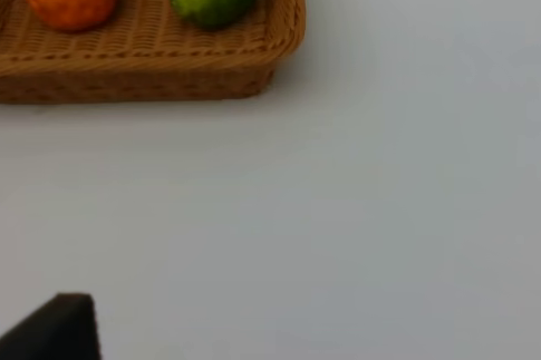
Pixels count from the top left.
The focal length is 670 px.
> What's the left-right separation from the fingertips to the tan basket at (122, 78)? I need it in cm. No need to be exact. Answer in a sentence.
Seen from the wrist camera, the tan basket at (122, 78) is offset from the fingertips by 15 cm left.
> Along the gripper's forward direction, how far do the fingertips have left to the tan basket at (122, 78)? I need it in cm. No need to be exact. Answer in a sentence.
Moving straight along its axis, the tool tip reaches the level of the tan basket at (122, 78) after 40 cm.
